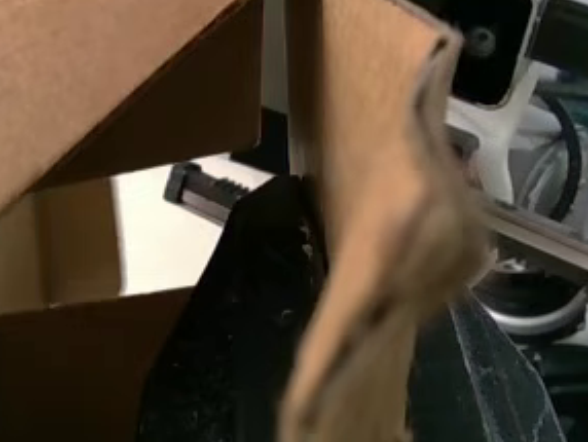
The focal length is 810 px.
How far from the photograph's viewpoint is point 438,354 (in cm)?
7.2

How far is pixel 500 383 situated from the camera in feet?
0.235

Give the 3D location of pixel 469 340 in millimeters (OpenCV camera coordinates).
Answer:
(15, 10, 73)

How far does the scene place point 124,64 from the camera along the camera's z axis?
58 millimetres

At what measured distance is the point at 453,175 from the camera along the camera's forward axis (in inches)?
2.46

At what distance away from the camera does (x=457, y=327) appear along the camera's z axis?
73 millimetres

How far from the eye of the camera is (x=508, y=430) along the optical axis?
0.226 ft

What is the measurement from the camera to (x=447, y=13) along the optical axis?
0.664 ft

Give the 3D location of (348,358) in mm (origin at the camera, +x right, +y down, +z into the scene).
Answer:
(4, 10, 62)

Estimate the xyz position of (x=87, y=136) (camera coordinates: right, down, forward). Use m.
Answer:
(-0.015, -0.006, 0.057)

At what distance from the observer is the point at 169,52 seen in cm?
5.9

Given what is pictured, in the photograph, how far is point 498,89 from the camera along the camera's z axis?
206mm
